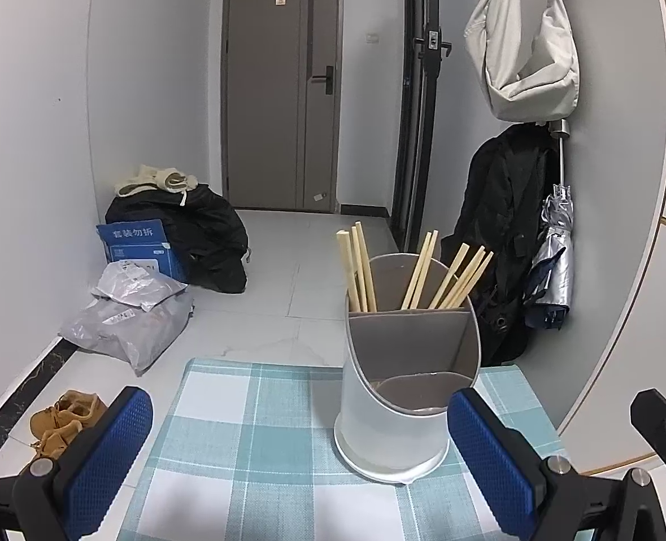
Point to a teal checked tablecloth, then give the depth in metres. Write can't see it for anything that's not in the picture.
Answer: 254,474, 0.27 meters
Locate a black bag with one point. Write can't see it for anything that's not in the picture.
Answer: 191,231
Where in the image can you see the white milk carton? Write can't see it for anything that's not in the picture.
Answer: can't see it
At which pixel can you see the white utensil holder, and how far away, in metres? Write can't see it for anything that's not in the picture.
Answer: 392,418, 0.23 meters
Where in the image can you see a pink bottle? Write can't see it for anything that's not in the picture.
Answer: can't see it
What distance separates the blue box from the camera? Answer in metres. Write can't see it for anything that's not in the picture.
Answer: 1.15 meters
